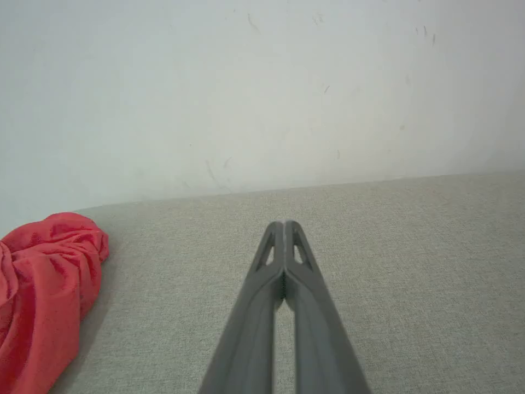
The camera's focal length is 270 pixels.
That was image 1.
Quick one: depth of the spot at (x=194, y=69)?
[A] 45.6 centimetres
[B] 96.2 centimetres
[A] 45.6 centimetres

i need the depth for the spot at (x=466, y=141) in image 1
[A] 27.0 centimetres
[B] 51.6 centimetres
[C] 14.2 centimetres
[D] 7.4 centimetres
[B] 51.6 centimetres

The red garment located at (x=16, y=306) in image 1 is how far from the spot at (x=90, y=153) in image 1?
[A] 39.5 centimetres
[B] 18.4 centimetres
[A] 39.5 centimetres

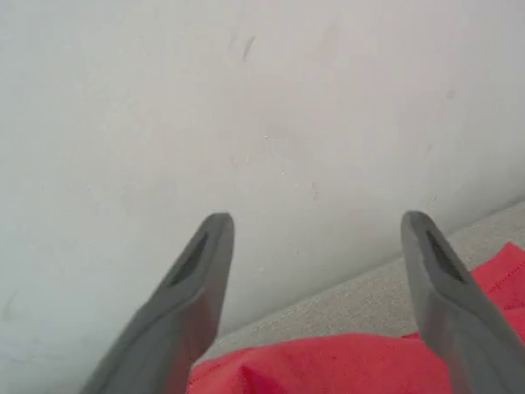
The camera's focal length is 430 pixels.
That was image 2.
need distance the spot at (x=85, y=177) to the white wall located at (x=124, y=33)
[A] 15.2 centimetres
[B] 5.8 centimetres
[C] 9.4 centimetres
[C] 9.4 centimetres

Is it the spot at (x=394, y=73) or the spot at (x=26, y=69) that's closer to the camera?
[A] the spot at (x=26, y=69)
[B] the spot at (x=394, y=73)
[A] the spot at (x=26, y=69)

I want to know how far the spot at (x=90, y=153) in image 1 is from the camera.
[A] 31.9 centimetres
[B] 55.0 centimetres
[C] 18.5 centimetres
[B] 55.0 centimetres

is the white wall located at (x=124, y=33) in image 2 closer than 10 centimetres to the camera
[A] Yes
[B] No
[B] No

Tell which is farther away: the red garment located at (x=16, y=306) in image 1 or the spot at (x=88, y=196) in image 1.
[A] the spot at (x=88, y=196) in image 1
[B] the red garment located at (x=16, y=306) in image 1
[A] the spot at (x=88, y=196) in image 1

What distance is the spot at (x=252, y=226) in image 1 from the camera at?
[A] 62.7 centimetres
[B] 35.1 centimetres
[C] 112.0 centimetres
[B] 35.1 centimetres

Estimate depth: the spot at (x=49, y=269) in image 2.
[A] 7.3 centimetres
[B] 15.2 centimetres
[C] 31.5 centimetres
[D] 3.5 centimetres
[C] 31.5 centimetres

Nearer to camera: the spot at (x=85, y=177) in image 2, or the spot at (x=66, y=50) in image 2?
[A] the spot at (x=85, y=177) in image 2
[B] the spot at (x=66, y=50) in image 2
[B] the spot at (x=66, y=50) in image 2

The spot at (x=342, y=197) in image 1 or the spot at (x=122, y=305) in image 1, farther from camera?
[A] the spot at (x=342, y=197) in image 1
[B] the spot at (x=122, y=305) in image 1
[A] the spot at (x=342, y=197) in image 1

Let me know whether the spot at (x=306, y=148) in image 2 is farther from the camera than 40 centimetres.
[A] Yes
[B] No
[B] No

